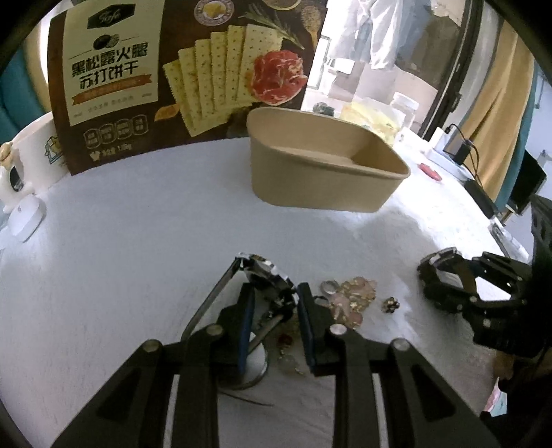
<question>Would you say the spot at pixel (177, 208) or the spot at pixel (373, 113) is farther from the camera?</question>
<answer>the spot at pixel (373, 113)</answer>
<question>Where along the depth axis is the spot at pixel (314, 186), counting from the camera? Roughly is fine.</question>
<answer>~167 mm</answer>
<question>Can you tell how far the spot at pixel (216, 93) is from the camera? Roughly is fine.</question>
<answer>~195 mm</answer>
